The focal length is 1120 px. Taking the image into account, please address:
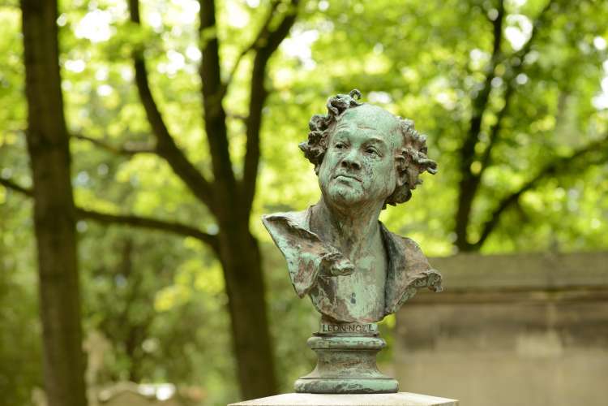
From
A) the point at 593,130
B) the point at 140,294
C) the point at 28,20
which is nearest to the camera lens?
the point at 28,20

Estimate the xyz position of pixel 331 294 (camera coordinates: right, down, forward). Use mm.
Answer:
(133, 433, 5336)

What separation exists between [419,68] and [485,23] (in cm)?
121

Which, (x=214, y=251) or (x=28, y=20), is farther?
(x=214, y=251)

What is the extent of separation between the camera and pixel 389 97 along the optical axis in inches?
648

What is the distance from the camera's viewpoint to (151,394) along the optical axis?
20469 mm

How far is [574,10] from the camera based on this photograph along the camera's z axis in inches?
590

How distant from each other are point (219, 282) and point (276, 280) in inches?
299

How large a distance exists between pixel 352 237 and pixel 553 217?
1295 centimetres

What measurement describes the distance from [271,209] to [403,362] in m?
14.0

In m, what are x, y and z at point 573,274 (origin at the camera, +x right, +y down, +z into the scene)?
(2.46, 0.65, 10.27)

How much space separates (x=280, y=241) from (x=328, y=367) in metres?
0.64

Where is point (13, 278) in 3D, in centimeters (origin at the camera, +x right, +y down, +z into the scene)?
(-699, 182, 2700)

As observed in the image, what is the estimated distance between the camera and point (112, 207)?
23.6 m

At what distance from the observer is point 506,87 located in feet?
52.5

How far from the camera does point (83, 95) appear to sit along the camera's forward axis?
20672mm

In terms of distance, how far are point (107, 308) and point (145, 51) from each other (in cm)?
1475

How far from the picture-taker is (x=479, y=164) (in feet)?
54.5

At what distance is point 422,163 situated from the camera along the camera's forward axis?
5504mm

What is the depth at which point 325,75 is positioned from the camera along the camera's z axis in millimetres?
17609

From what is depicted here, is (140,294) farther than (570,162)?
Yes

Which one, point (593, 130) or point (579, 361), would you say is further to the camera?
point (593, 130)

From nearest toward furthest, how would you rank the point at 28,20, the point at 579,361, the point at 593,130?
the point at 579,361 → the point at 28,20 → the point at 593,130
